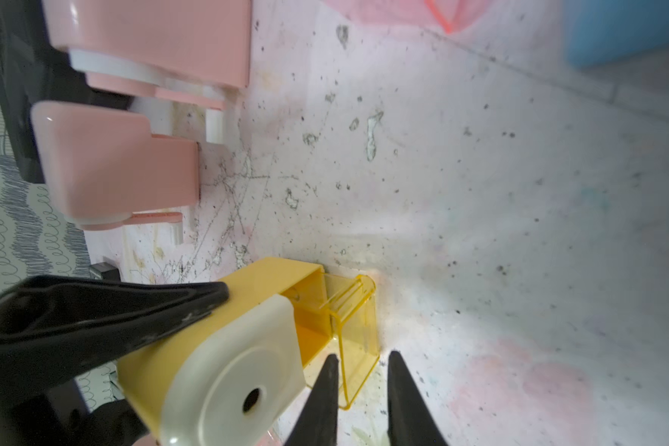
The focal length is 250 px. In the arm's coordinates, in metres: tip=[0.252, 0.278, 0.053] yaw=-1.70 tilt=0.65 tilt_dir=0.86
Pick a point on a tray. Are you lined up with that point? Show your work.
Tray: at (353, 314)
Spot straight below the gripper: (404, 320)
Gap right in the image ≈ -0.019 m
Gap up in the image ≈ 0.005 m
Image right, in the arm's axes = (cos(yaw), sin(yaw)) = (cos(-1.70), sin(-1.70)) = (-0.129, -0.992)
Image up, in the arm's axes = (-sin(yaw), cos(yaw)) = (0.992, -0.129)
Move = gap right × image right + gap up × image up = -0.019 × (-0.129, -0.992) + 0.005 × (0.992, -0.129) = (0.007, 0.018) m
New position = tip + move = (0.252, 0.278) + (0.007, 0.018) = (0.259, 0.296) m
Distance to move = √(0.007² + 0.018²) = 0.019 m
Lined up (within 0.02 m)? 0.019 < 0.02, so yes
